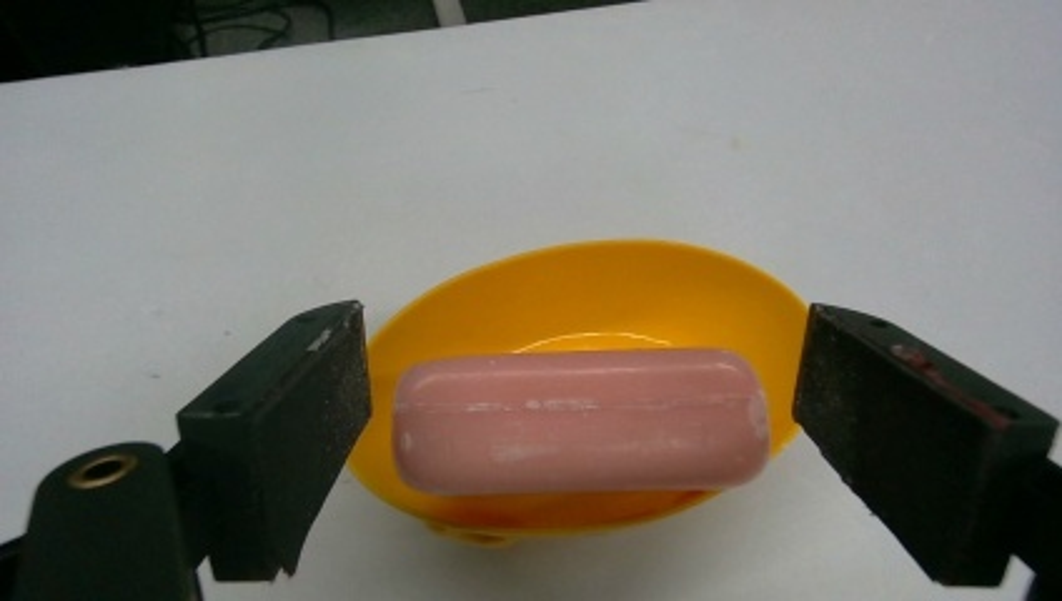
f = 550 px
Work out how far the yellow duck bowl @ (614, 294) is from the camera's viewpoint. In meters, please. around 0.167 meters
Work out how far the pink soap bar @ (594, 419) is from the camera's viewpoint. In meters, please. around 0.107 meters
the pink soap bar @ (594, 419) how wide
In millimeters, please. around 28 millimeters
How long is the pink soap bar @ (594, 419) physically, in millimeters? around 71 millimeters
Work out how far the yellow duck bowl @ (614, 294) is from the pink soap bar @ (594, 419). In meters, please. around 0.066 meters
